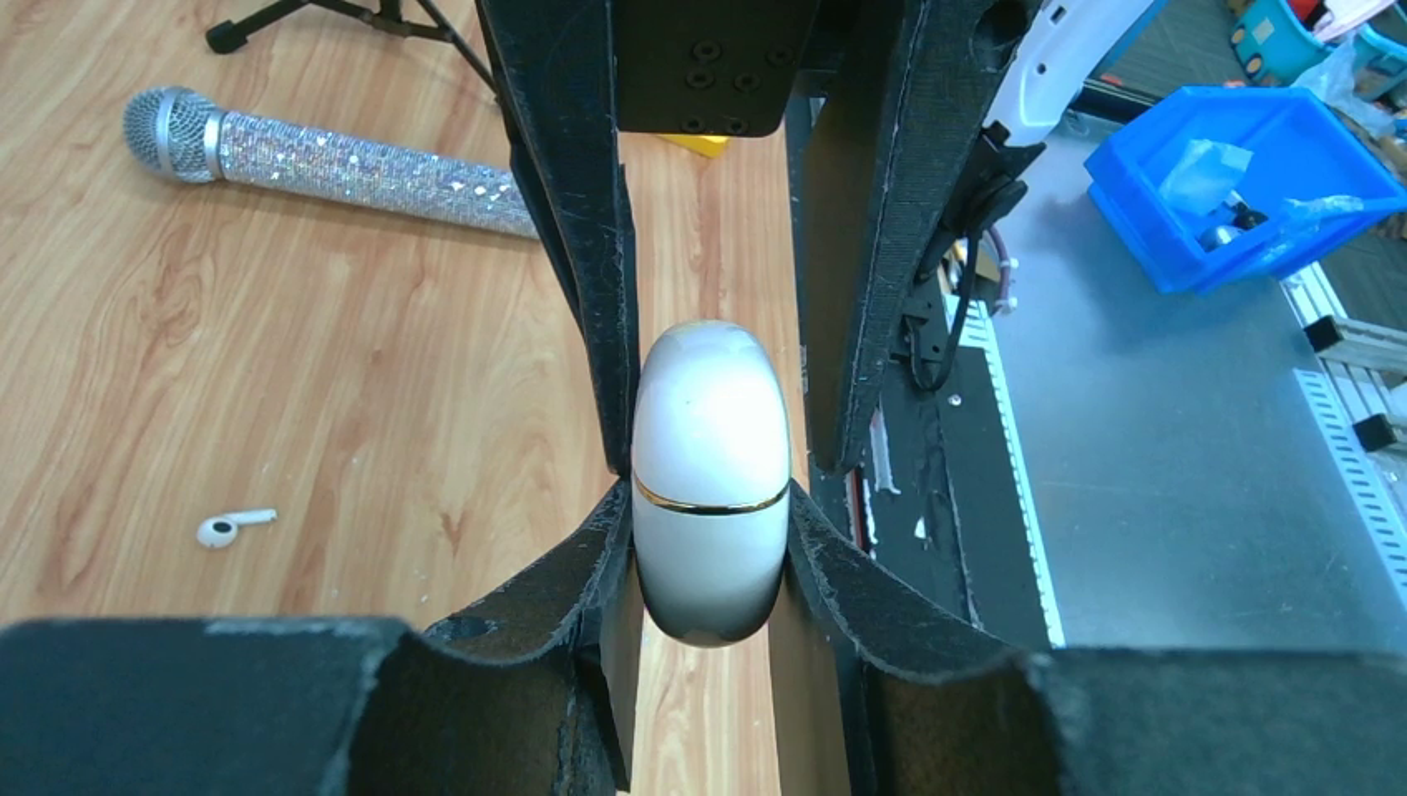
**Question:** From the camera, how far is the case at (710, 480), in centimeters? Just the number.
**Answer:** 9.8

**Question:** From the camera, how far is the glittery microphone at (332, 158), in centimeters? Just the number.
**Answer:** 41.1

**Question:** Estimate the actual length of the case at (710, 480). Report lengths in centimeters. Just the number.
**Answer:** 5.1

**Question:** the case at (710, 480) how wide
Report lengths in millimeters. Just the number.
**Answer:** 23

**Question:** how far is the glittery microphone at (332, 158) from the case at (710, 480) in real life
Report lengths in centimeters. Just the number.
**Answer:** 41.3

